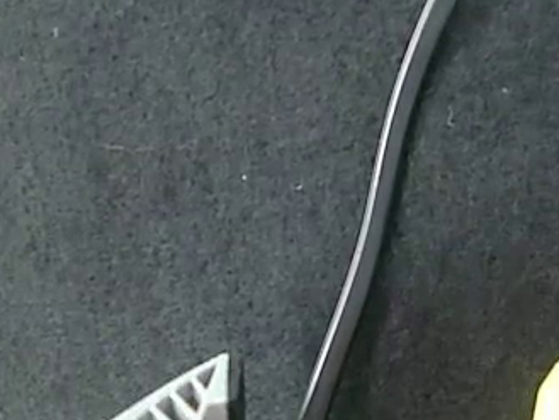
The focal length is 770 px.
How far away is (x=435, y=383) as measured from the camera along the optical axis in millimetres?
138

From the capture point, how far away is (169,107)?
0.163m

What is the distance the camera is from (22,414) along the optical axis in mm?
161

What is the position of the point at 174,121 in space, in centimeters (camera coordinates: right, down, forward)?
(-2.2, -1.8, 16.2)

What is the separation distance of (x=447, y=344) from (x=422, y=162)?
0.111ft

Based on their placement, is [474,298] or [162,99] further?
[162,99]

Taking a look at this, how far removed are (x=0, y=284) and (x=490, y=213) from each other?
104 millimetres

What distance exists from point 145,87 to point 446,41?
6.2cm

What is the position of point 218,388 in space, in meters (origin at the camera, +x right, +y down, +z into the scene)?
(-0.009, 0.027, 0.115)

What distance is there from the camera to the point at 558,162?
0.138 metres

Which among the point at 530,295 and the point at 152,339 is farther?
the point at 152,339

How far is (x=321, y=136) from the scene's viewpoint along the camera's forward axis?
15.2 centimetres

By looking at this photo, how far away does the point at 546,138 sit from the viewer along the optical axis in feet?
0.457

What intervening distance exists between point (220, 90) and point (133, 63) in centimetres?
2.1

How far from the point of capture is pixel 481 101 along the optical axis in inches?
5.66

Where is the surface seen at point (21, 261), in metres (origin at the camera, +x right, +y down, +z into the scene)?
(-0.056, 0.011, 0.168)

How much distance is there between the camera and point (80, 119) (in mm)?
169

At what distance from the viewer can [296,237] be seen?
0.493 feet

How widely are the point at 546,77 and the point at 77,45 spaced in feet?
0.321

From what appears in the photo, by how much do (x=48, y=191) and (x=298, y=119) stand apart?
0.188 feet

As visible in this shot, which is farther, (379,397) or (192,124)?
(192,124)
